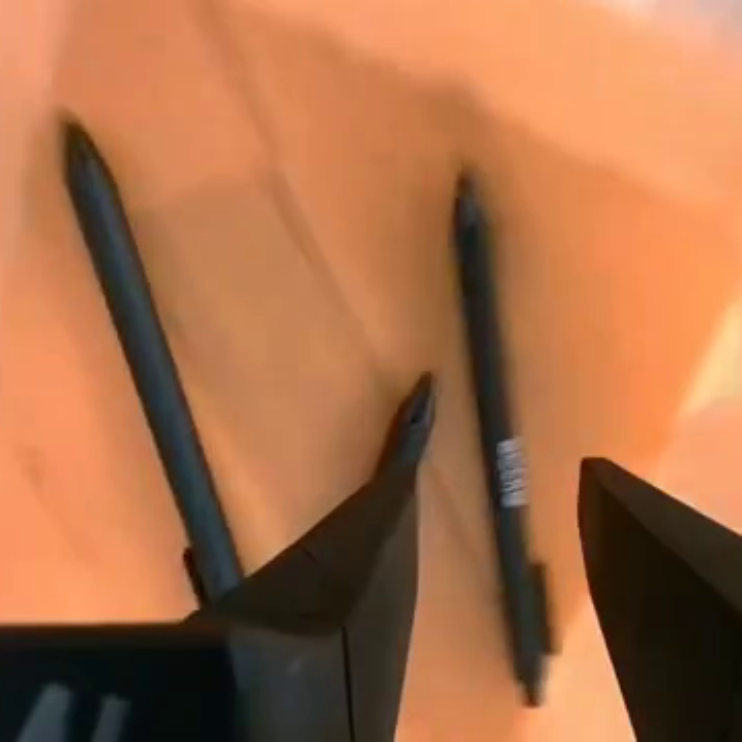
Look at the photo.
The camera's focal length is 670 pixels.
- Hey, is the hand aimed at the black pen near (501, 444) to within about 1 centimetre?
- no
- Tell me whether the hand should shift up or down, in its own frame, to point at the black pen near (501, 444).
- For pointing at the black pen near (501, 444), the required vertical shift in gripper coordinates is down.
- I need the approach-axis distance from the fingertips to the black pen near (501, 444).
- The gripper's remaining advance to be level with the black pen near (501, 444) is 6.2 centimetres.
